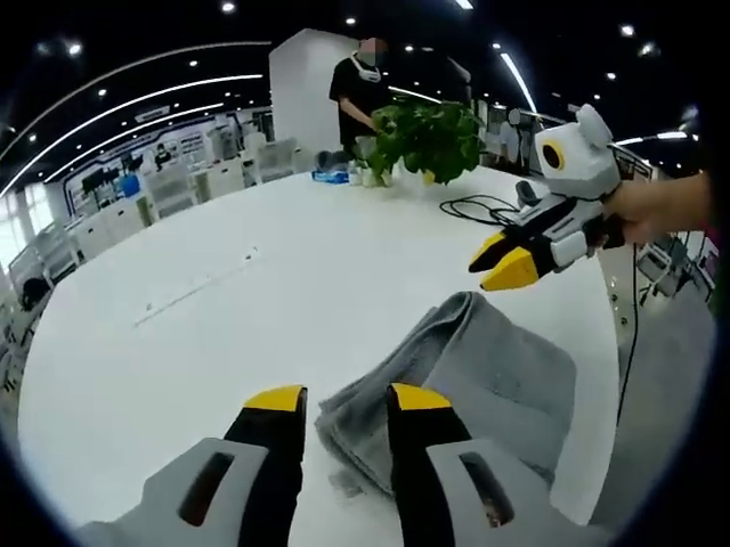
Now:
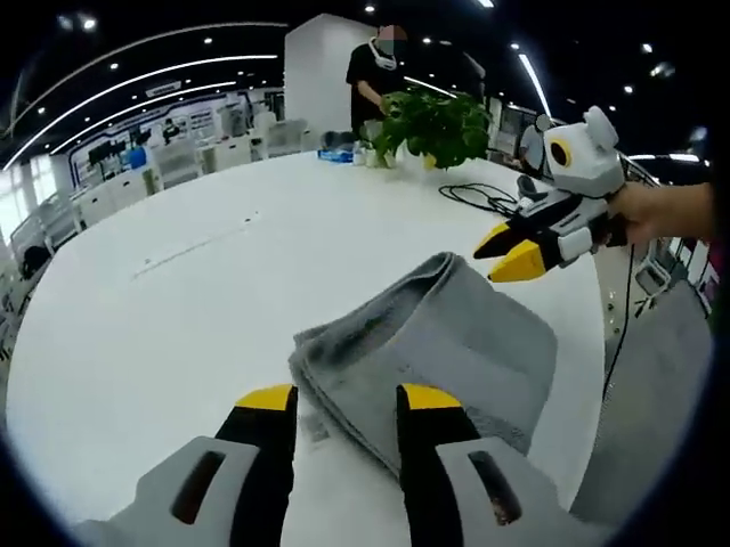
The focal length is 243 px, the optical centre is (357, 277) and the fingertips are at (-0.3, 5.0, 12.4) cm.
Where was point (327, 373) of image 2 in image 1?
[359, 436]
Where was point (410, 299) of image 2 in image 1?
[432, 347]
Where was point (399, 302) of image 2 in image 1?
[422, 352]
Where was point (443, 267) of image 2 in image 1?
[463, 309]
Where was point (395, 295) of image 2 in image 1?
[417, 345]
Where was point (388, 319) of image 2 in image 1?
[412, 371]
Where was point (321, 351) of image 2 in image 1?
[350, 416]
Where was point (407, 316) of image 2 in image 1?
[431, 367]
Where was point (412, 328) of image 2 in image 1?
[436, 378]
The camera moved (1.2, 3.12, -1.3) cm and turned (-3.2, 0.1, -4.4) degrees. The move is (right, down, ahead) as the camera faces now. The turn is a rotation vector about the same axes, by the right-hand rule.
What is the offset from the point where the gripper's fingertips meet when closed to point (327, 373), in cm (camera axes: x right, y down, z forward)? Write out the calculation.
Match in image 1: (359, 436)
Lens distortion: too large to triangulate
Depth ≈ 15.5 cm
Right of the camera ≈ -2.0 cm
Down from the camera ≈ 6.5 cm
Offset = (right, down, depth) − fingertips = (-2.0, 6.5, 15.5) − (-0.3, 5.0, 12.4) = (-1.7, 1.5, 3.1) cm
Between the fingers? no
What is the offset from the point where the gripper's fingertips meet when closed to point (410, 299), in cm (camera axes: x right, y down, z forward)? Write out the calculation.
Match in image 1: (432, 347)
Lens distortion: too large to triangulate
Depth ≈ 20.4 cm
Right of the camera = (x − centre x) × depth ÷ focal length = (410 − 357) × 20.4 ÷ 243 = 4.4 cm
Down from the camera = (y − centre y) × depth ÷ focal length = (299 − 277) × 20.4 ÷ 243 = 1.8 cm
Offset = (right, down, depth) − fingertips = (4.4, 1.8, 20.4) − (-0.3, 5.0, 12.4) = (4.7, -3.2, 8.0) cm
Between the fingers? no
